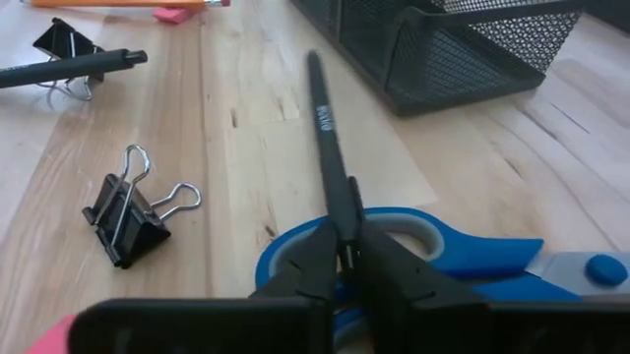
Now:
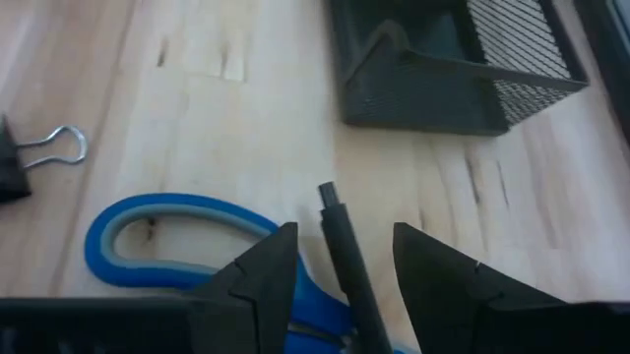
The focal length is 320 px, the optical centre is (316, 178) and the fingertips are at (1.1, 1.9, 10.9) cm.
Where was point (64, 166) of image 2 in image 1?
[188, 212]
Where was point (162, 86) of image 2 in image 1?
[242, 138]
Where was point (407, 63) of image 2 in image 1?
[428, 31]
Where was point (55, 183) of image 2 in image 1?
[185, 225]
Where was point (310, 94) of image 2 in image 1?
[359, 109]
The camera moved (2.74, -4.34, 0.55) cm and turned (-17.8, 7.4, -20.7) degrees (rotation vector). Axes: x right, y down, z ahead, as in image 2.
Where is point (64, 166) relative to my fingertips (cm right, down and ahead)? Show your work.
In image 1: (188, 212)
Lens distortion: small
With the camera's turn undone = (188, 212) rotated by (17.8, -7.4, 20.7) degrees = (146, 51)
Disparity in y = 51 - 166 = -115 px
Pixels from centre = 51 - 178 = -127 px
Depth = (focal length * move down - pixels from centre * move ahead) / disparity = (320 * (-4.34) - (-127) * 0.55) / (-115) = (-1388.8 - (-69.85)) / (-115) = -1318.95 / (-115) = 11.5 cm
Right of the camera = (x - centre x) * depth / focal length = (64 - 316) * 11.5 / 320 = -9.1 cm
Down from the camera = (y - centre y) * depth / focal length = (166 - 178) * 11.5 / 320 = -0.4 cm
From the fingertips = (right, down, depth) - fingertips = (-9.1, -0.4, 11.5) - (1.1, 1.9, 10.9) = (-10.2, -2.3, 0.6) cm
Would the fingertips close on that exact spot? no
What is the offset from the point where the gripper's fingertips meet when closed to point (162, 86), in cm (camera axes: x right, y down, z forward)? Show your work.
In image 1: (242, 138)
Lens distortion: small
With the camera's turn undone = (242, 138) rotated by (17.8, -7.4, 20.7) degrees = (228, -9)
Disparity in y = -9 - 86 = -95 px
Pixels from centre = -9 - 178 = -187 px
Depth = (focal length * move down - pixels from centre * move ahead) / disparity = (320 * (-4.34) - (-187) * 0.55) / (-95) = (-1388.8 - (-102.85)) / (-95) = -1285.95 / (-95) = 13.5 cm
Right of the camera = (x - centre x) * depth / focal length = (162 - 316) * 13.5 / 320 = -6.5 cm
Down from the camera = (y - centre y) * depth / focal length = (86 - 178) * 13.5 / 320 = -3.9 cm
From the fingertips = (right, down, depth) - fingertips = (-6.5, -3.9, 13.5) - (1.1, 1.9, 10.9) = (-7.6, -5.8, 2.6) cm
Would the fingertips close on that exact spot? no
